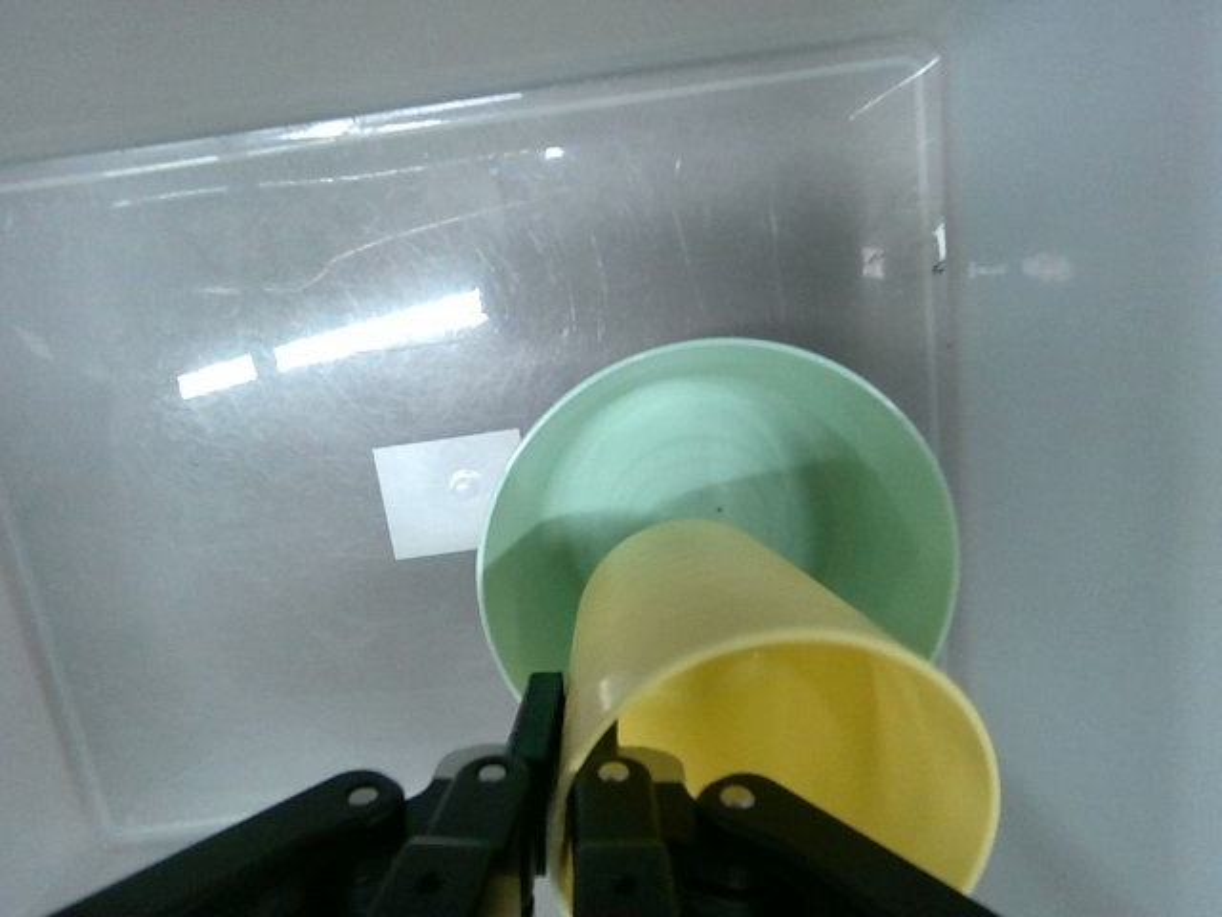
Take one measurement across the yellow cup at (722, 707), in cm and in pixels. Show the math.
True span ≈ 7.3 cm
Edges: (566, 711), (968, 701)
Apparent span = √((968 - 566)² + (711 - 701)²) = 402 px
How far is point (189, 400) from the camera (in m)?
0.218
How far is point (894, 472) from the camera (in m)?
0.198
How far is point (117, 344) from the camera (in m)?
0.214
